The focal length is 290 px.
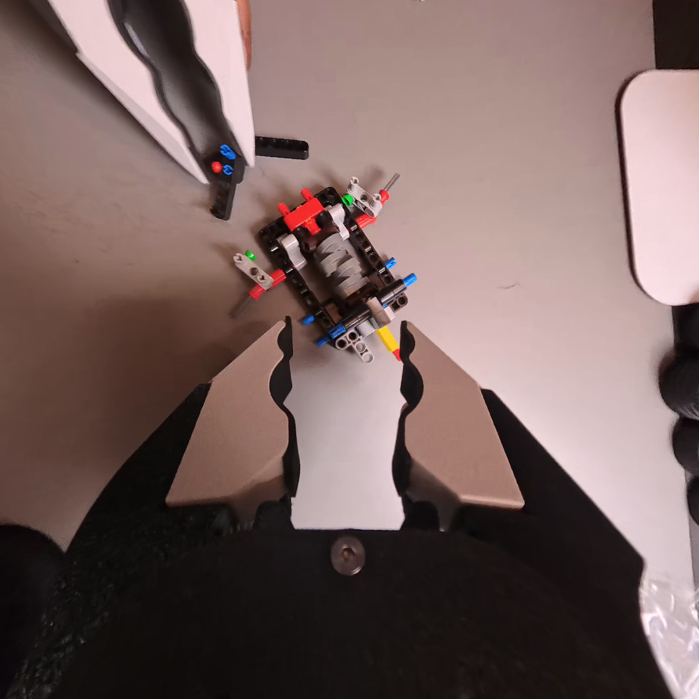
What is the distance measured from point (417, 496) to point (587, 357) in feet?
0.675

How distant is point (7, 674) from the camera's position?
0.154 meters

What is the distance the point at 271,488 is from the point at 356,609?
3.2 cm

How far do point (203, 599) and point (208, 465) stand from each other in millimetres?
28

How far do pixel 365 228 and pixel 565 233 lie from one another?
143mm

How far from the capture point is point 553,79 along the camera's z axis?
20.9cm

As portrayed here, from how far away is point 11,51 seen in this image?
0.177 m

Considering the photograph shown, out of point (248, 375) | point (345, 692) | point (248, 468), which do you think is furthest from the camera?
point (248, 375)

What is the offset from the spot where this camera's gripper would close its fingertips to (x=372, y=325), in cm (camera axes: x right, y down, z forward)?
(1.4, 0.0, 2.2)

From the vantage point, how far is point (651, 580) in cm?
20.9

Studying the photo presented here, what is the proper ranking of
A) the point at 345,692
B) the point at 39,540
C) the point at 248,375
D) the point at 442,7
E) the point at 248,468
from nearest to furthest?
the point at 345,692 → the point at 248,468 → the point at 248,375 → the point at 39,540 → the point at 442,7

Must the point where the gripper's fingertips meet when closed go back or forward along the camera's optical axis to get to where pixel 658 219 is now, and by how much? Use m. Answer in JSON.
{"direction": "forward", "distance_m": 0.059}

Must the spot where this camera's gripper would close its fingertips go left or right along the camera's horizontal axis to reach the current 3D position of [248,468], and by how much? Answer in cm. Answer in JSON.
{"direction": "left", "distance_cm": 2.3}

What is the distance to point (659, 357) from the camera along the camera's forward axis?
21.3 cm

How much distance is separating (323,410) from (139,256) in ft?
0.491

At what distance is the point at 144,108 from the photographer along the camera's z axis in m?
0.143

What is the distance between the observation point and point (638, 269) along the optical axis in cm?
20.9

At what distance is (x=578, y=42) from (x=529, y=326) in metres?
0.210

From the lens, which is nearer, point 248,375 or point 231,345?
point 248,375

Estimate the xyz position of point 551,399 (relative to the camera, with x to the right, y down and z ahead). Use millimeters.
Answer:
(141, 35, 205)

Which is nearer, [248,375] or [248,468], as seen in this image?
[248,468]

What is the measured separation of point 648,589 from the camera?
0.207m

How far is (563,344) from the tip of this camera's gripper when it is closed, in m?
0.161

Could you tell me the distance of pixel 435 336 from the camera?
0.199 m

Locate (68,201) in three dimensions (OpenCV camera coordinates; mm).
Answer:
(-171, -90, 179)

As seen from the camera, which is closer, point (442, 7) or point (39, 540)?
point (39, 540)

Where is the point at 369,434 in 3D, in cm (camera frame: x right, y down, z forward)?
(1.3, 5.6, 19.3)
